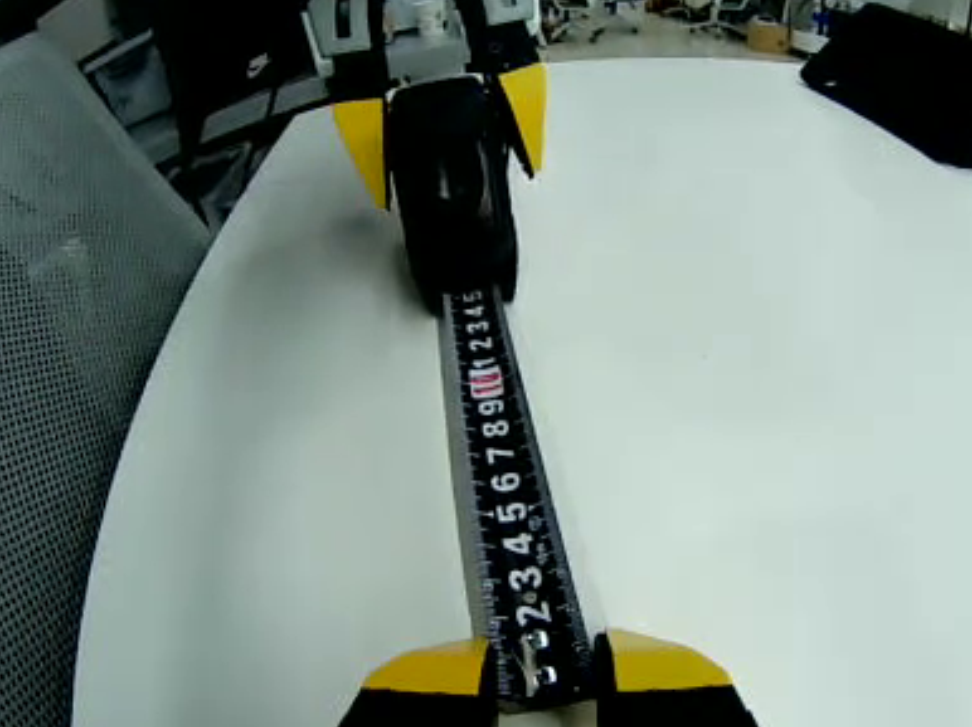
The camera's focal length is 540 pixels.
How much is the width of the black tape measure? Tell me briefly. About 24 millimeters across.
Range to the black tape measure? Tell me briefly. The depth is 122 millimeters.
